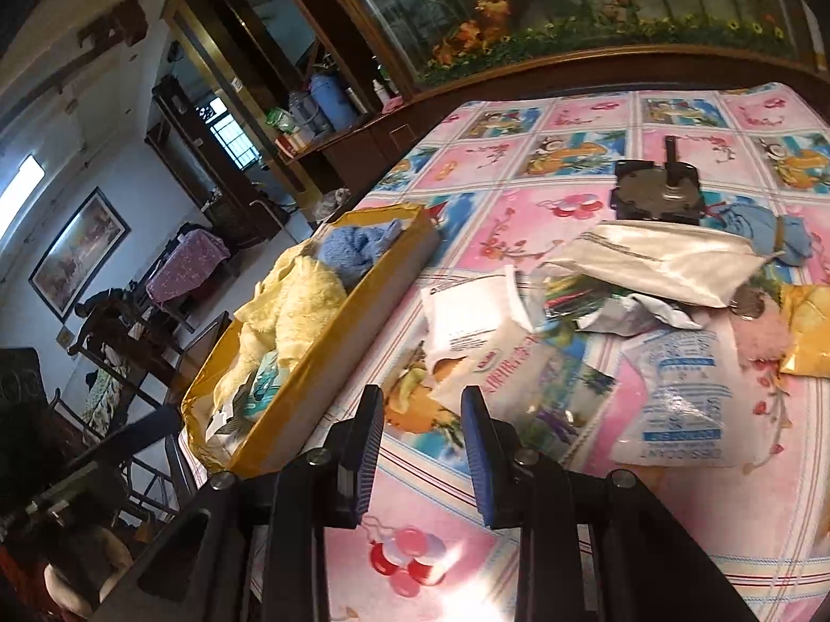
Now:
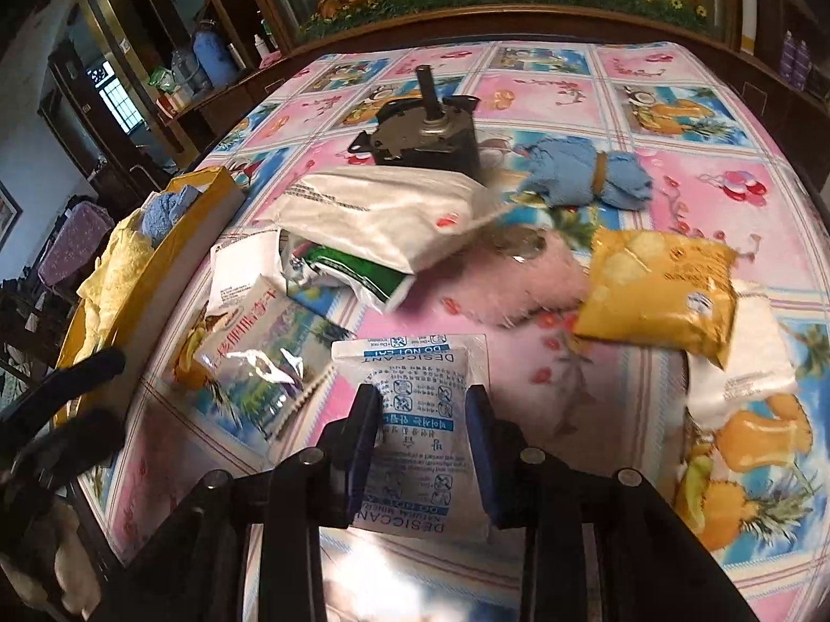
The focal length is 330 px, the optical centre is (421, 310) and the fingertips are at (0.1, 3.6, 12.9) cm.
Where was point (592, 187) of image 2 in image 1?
[774, 248]
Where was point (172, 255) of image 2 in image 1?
[378, 290]
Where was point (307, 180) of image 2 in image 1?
[595, 229]
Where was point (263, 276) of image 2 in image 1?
[513, 321]
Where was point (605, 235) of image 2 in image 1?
[788, 289]
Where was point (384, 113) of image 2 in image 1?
[618, 172]
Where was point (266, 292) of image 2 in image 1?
[525, 337]
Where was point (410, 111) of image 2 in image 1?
[640, 172]
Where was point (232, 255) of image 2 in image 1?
[456, 298]
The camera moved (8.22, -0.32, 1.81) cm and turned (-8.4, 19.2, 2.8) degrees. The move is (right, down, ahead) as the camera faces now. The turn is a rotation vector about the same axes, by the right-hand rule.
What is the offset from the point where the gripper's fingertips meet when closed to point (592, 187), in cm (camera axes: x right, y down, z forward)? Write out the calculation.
Match in image 1: (774, 248)
Lens distortion: too large to triangulate
Depth by eye ≈ 15.6 cm
Right of the camera ≈ 9.5 cm
Down from the camera ≈ -6.8 cm
From the fingertips = (right, down, depth) - fingertips = (9.5, -6.8, 15.6) - (0.1, 3.6, 12.9) = (9.4, -10.4, 2.7) cm
Between the fingers? no
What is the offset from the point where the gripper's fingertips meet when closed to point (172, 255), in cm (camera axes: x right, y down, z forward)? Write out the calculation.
Match in image 1: (378, 290)
Lens distortion: too large to triangulate
Depth by eye ≈ 20.7 cm
Right of the camera ≈ -20.1 cm
Down from the camera ≈ -4.4 cm
From the fingertips = (right, down, depth) - fingertips = (-20.1, -4.4, 20.7) - (0.1, 3.6, 12.9) = (-20.2, -8.0, 7.8) cm
Between the fingers? no
